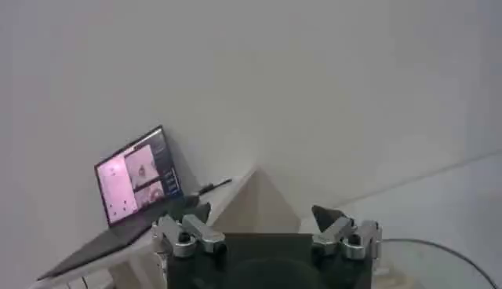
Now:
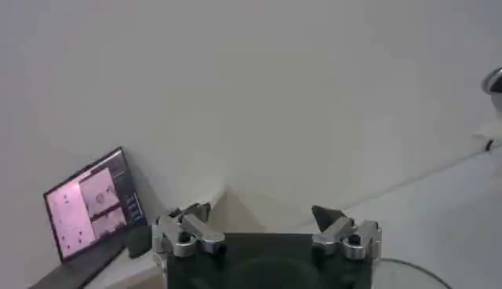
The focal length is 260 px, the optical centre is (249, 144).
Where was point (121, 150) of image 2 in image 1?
[161, 128]
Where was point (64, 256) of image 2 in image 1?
[111, 221]
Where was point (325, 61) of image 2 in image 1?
[362, 41]
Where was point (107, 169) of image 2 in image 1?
[148, 146]
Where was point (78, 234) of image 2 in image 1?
[123, 202]
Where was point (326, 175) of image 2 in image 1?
[358, 158]
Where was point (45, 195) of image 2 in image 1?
[96, 167]
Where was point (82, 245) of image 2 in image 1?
[126, 212]
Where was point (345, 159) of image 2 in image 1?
[379, 141]
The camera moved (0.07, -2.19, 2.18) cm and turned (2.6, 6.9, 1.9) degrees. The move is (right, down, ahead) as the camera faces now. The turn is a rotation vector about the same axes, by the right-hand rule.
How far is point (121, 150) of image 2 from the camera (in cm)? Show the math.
In image 1: (161, 128)
Lens distortion: small
Without the rotation = (161, 128) rotated by (-2.6, -6.9, -1.9) degrees = (124, 143)
Disparity in y = 143 - 150 = -7 px, too small to triangulate
Depth ≈ 76.9 cm
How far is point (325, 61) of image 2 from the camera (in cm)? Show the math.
In image 1: (362, 41)
Lens distortion: small
Without the rotation = (362, 41) rotated by (-2.6, -6.9, -1.9) degrees = (322, 55)
Disparity in y = 55 - 61 = -6 px, too small to triangulate
Depth ≈ 61.3 cm
